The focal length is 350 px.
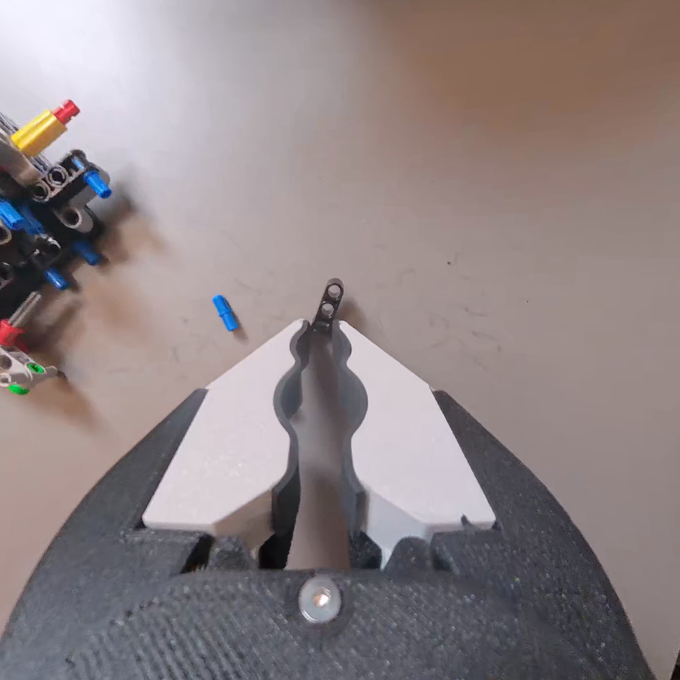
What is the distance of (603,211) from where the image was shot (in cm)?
16.6

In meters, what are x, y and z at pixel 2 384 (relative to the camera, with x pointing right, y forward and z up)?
(-0.121, 0.119, -0.016)

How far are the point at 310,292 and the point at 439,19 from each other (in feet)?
0.395

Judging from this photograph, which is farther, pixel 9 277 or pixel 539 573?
pixel 9 277

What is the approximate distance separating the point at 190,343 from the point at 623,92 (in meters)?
0.213

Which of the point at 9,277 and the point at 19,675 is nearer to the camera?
the point at 19,675

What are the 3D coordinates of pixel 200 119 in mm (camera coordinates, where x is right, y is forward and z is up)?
(-57, 145, 88)

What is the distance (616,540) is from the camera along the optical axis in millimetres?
179

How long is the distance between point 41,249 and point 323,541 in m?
0.172

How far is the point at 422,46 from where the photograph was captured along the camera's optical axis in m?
0.153

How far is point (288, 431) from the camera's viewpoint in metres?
0.087

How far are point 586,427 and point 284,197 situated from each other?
0.572 feet

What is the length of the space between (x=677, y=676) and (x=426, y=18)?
0.468 meters

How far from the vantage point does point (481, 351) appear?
0.165m

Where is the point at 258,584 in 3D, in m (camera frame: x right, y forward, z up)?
(-0.012, 0.049, -0.036)

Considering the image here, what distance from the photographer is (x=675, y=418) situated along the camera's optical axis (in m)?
0.177

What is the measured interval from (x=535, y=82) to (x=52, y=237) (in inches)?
8.06

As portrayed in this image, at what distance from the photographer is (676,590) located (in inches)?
7.26

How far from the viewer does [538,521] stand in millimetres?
65

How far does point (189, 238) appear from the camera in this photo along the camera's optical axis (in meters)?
0.148
